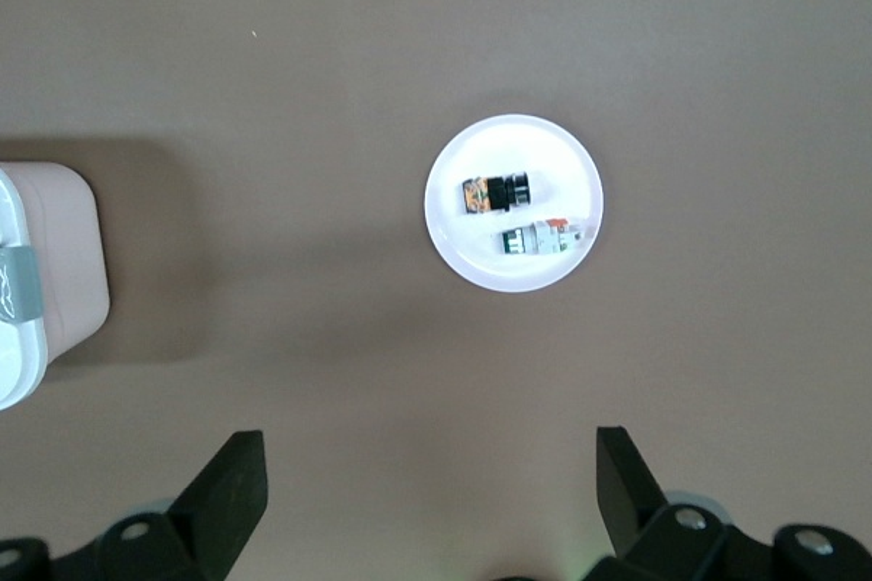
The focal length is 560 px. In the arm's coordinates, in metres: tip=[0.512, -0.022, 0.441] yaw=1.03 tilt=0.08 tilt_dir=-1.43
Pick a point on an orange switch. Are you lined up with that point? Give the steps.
Orange switch: pixel (494, 192)
Where the gripper would land: (477, 222)
Gap right in the image ≈ 0.018 m
Gap up in the image ≈ 0.033 m
Image right, in the arm's axes = (cos(yaw), sin(yaw)) = (cos(1.03), sin(1.03)) = (0.515, 0.857)
Image up, in the arm's axes = (-sin(yaw), cos(yaw)) = (-0.857, 0.515)
Move = gap right × image right + gap up × image up = 0.018 × (0.515, 0.857) + 0.033 × (-0.857, 0.515) = (-0.019, 0.032) m
Goal = tip + move = (0.512, -0.022) + (-0.019, 0.032) = (0.493, 0.010) m
Distance to move = √((-0.019)² + 0.032²) = 0.037 m
Lined up (within 0.02 m)? 0.037 ≥ 0.02, so no
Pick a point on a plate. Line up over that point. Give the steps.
Plate: pixel (501, 275)
Where the gripper would land: (477, 222)
Gap right in the image ≈ 0.025 m
Gap up in the image ≈ -0.056 m
Image right, in the arm's axes = (cos(yaw), sin(yaw)) = (cos(1.03), sin(1.03)) = (0.515, 0.857)
Image up, in the arm's axes = (-sin(yaw), cos(yaw)) = (-0.857, 0.515)
Move = gap right × image right + gap up × image up = 0.025 × (0.515, 0.857) + (-0.056) × (-0.857, 0.515) = (0.061, -0.007) m
Goal = tip + move = (0.512, -0.022) + (0.061, -0.007) = (0.573, -0.029) m
Distance to move = √(0.061² + (-0.007)²) = 0.061 m
Lined up before the move (within 0.02 m)? 0.061 ≥ 0.02, so no
